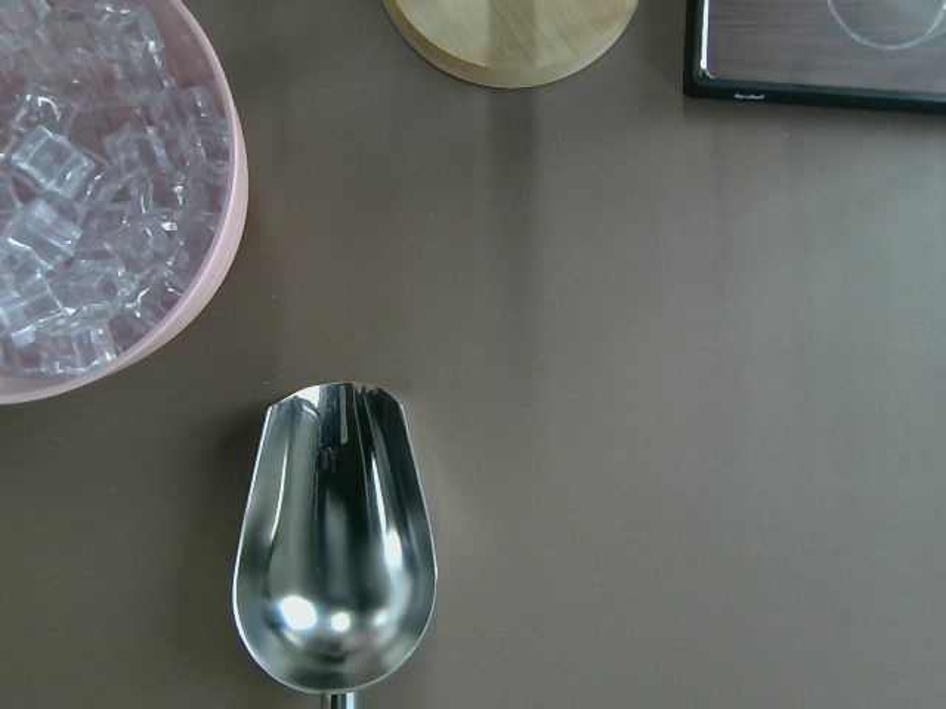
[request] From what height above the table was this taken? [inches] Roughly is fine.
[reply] It's 14 inches up.
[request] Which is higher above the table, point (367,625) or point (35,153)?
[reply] Point (35,153) is higher.
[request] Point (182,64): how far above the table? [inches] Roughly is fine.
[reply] Its height is 2 inches.
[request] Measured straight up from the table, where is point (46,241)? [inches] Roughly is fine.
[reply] It's 2 inches up.
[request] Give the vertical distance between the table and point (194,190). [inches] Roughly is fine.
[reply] Its height is 2 inches.
